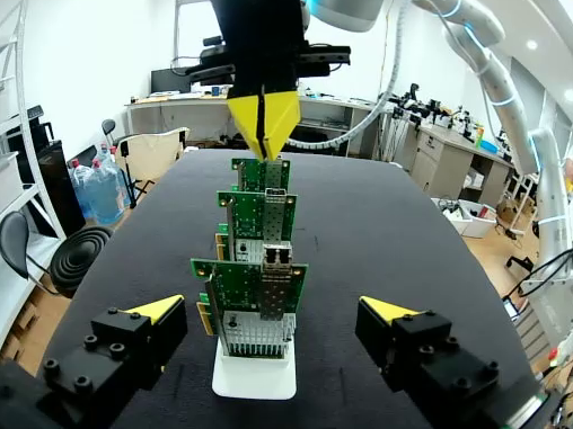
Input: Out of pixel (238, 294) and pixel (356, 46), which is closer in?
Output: pixel (238, 294)
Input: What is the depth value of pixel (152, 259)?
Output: 30.4 centimeters
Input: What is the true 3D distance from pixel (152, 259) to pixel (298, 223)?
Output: 24.8 centimeters
